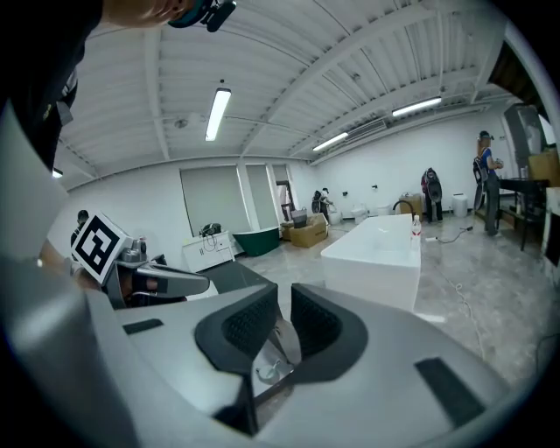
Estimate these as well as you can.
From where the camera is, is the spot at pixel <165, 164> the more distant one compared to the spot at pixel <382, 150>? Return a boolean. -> false
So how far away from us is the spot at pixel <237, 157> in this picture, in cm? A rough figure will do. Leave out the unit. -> 353
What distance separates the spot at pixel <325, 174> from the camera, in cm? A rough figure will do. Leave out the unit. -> 499
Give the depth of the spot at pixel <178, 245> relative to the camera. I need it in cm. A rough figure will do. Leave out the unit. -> 251
